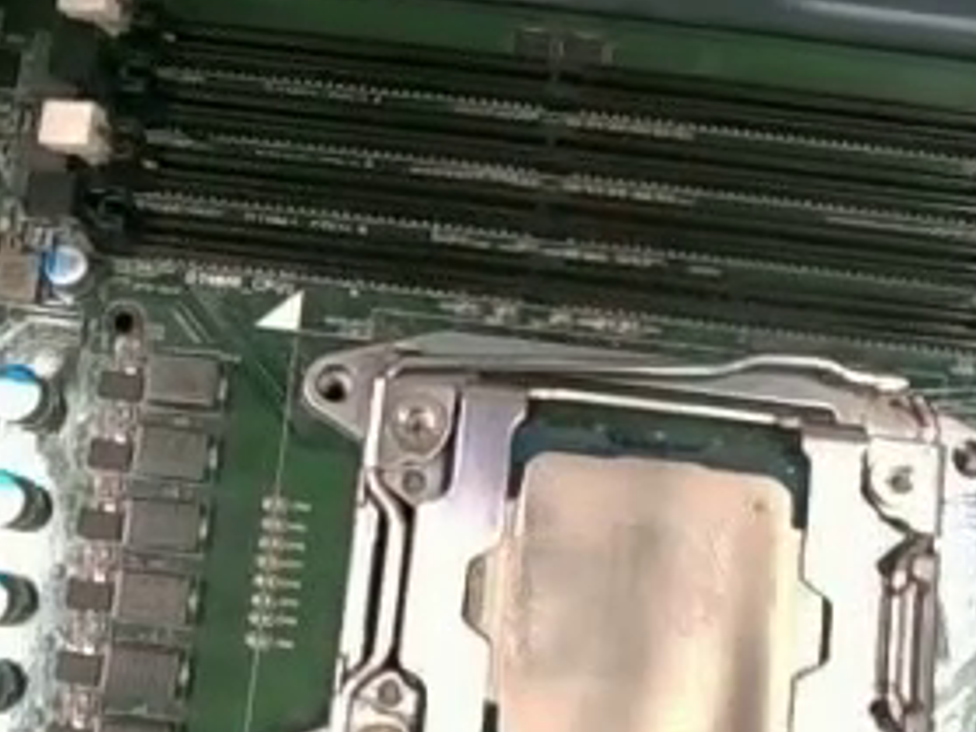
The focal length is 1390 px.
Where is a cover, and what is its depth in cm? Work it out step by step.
Pixel: (418, 562)
Edge pixels: (346, 601), (936, 646)
Span in the image = sqrt((936 - 346)^2 + (646 - 601)^2) = 592 px
Actual span ≈ 8.3 cm
Distance from the camera = focal length * actual span / span in the image = 1390 * 8.3 / 592 = 19.5 cm
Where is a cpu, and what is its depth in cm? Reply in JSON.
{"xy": [652, 611], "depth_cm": 19.1}
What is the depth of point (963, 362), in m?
0.206
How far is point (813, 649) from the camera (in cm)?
19.2
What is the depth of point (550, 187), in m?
0.207
